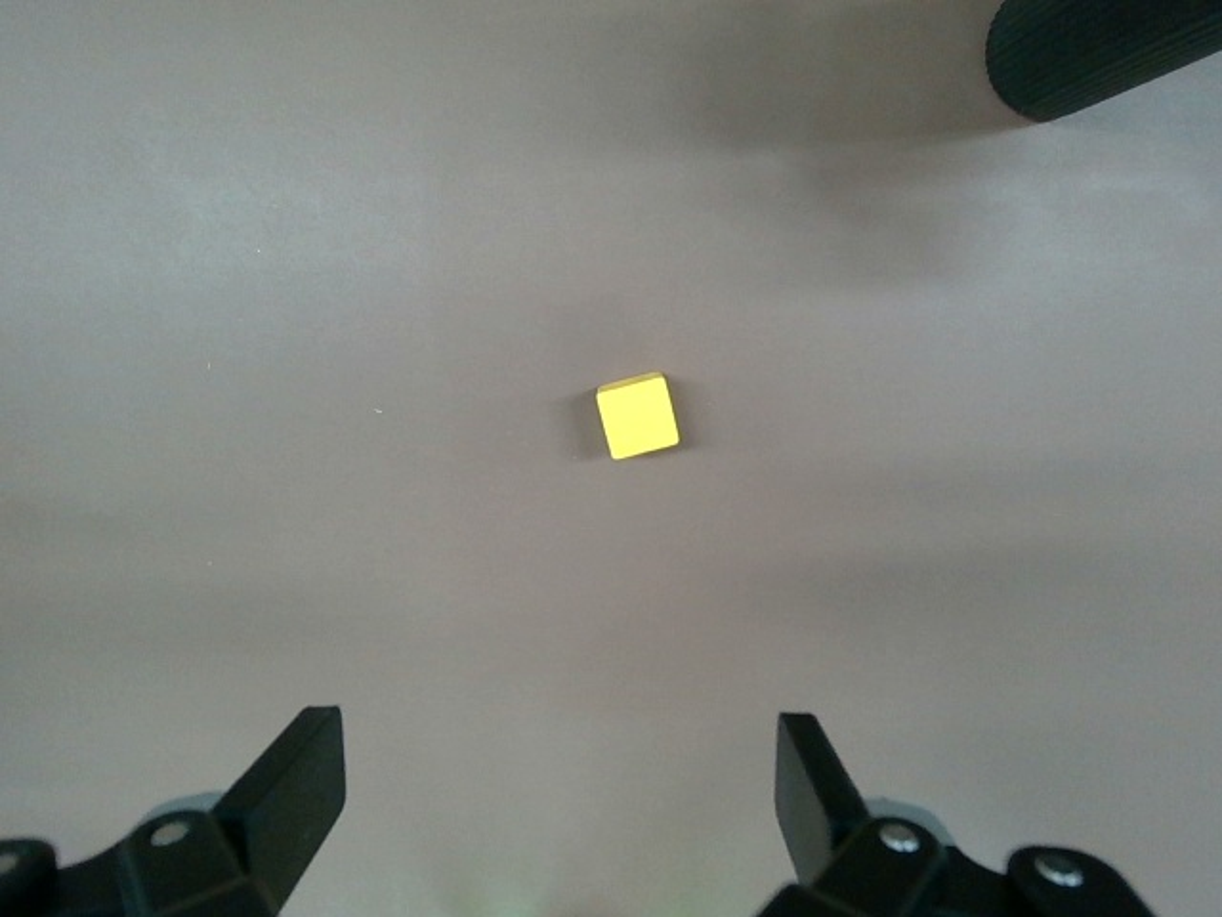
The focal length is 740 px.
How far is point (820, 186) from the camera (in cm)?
53.7
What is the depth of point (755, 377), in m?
0.565
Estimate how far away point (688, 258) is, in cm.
54.7
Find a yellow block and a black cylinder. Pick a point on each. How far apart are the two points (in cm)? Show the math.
Yellow block: pixel (634, 405), depth: about 51.8 cm
Black cylinder: pixel (1062, 56), depth: about 43.9 cm
Gap in the image plane: about 32.7 cm
Depth gap = 51.8 - 43.9 = 7.9 cm
Straight-line distance = sqrt(gap in the image plane^2 + depth gap^2) = sqrt(32.7^2 + 7.9^2) = 33.6 cm
